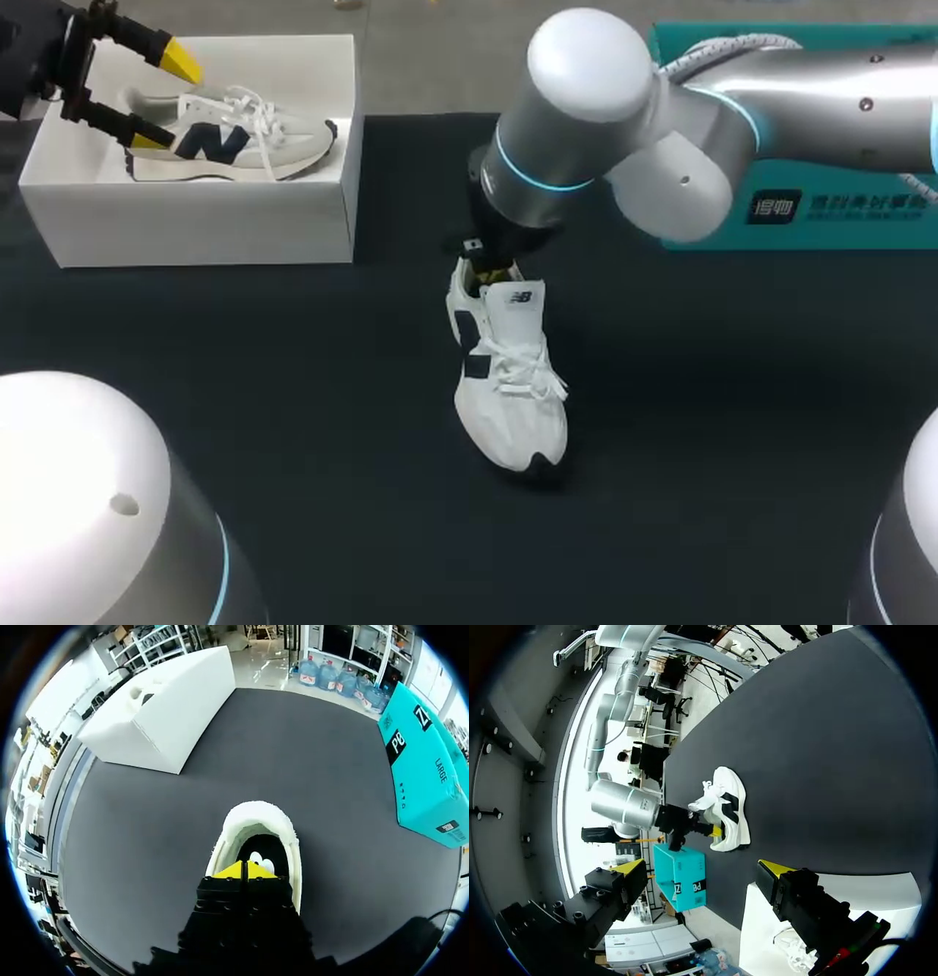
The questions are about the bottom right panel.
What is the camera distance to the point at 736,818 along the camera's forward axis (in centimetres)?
45.3

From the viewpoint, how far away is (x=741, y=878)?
487 millimetres

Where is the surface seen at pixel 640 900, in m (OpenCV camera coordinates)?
(-1.358, 2.112, 2.731)

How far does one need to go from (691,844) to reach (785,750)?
0.645m

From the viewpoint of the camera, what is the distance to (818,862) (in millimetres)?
266

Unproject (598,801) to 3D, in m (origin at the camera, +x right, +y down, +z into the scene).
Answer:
(-0.260, -0.007, 0.326)

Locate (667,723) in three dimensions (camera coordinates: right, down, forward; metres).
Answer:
(-0.944, -2.210, 3.728)

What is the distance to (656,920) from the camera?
2713mm

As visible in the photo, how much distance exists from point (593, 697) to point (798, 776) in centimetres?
497.6

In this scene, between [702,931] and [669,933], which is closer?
[702,931]

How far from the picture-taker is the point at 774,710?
0.372 m

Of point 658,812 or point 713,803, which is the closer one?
point 658,812

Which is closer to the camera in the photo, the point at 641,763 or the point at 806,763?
the point at 806,763

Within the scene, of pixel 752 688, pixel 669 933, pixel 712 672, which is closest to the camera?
pixel 752 688

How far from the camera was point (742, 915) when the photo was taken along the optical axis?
1.506 ft

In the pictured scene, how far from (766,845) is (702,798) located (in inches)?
9.21

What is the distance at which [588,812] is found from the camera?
2.709m

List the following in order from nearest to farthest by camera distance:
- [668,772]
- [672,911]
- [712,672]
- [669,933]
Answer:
1. [668,772]
2. [712,672]
3. [669,933]
4. [672,911]

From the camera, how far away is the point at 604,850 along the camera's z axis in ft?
9.225

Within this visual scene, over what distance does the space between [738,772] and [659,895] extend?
380.6 centimetres

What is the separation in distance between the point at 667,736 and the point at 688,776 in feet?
11.192

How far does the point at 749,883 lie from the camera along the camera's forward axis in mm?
451

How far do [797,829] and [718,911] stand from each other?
521 mm
